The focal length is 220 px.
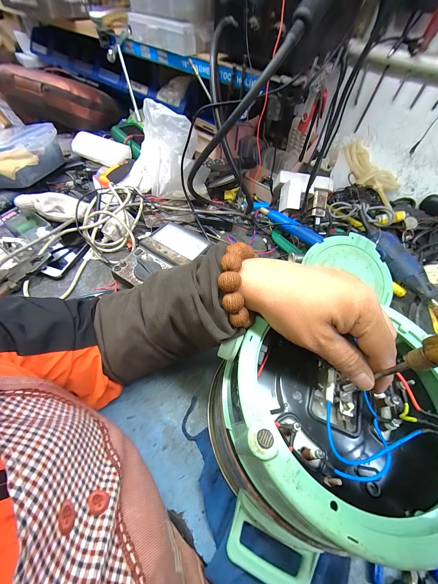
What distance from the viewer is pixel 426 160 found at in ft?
1.726

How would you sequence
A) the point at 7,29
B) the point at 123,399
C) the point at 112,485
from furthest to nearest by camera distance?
the point at 7,29 → the point at 123,399 → the point at 112,485

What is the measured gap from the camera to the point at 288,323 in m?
0.183

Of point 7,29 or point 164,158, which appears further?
point 7,29

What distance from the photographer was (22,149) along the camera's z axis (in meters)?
0.450

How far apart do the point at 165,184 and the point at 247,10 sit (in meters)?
0.283

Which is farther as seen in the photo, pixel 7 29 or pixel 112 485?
pixel 7 29

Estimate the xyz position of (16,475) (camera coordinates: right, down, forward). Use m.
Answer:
(-0.116, 0.105, 0.129)

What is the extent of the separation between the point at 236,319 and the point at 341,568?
300 millimetres

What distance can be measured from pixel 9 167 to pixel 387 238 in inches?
30.98

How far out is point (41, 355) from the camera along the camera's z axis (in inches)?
8.81

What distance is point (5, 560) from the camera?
0.120m

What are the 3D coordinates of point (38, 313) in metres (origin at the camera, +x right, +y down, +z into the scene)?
(-0.188, 0.022, 0.233)

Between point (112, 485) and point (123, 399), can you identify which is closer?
point (112, 485)

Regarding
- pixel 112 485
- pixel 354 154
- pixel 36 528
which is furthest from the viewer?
pixel 354 154

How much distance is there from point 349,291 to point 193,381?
0.259 metres

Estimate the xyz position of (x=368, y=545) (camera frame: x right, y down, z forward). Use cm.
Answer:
(9.3, 15.7, 13.9)

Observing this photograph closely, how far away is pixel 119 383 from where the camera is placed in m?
0.295

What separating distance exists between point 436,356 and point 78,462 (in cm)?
25.7

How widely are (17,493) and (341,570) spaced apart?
1.077 ft

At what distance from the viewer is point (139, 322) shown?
0.783 ft

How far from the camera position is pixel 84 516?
0.156m

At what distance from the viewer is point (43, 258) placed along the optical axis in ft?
1.351
